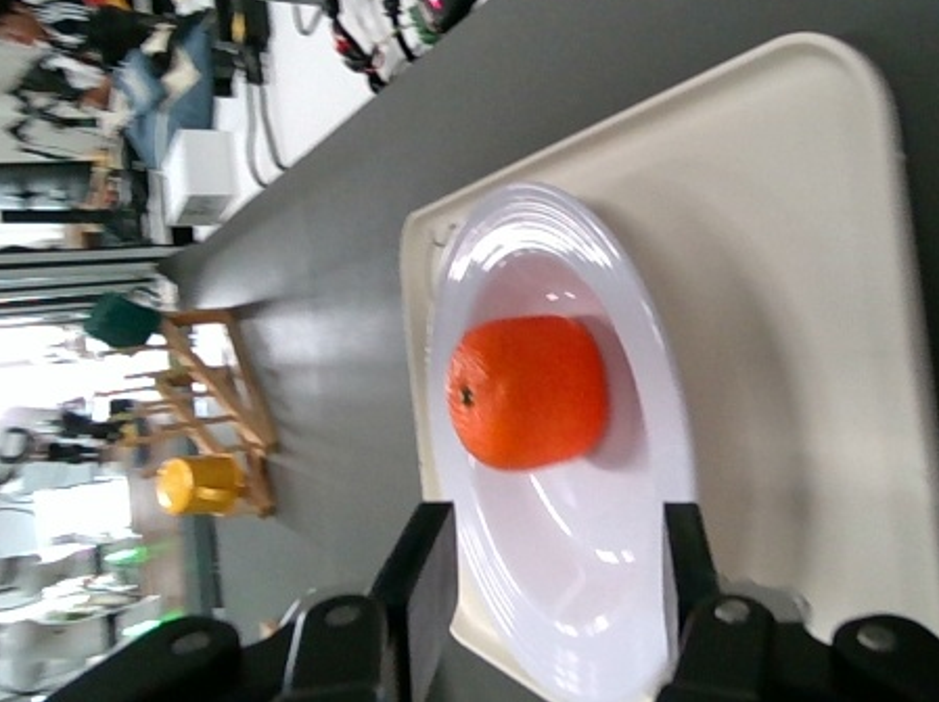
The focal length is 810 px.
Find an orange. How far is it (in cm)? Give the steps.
Position in the image: (528, 389)
Edges: (447, 402), (605, 383)
Size in the image = √((605 - 447)² + (402 - 383)²) = 159 px
Actual size ≈ 6.7 cm
Depth = focal length · actual size / size in the image = 810 · 6.7 / 159 = 34.1 cm
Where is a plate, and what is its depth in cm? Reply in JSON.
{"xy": [565, 540], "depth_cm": 39.5}
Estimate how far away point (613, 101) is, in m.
0.35
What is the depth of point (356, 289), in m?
0.66
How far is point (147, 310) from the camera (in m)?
1.09
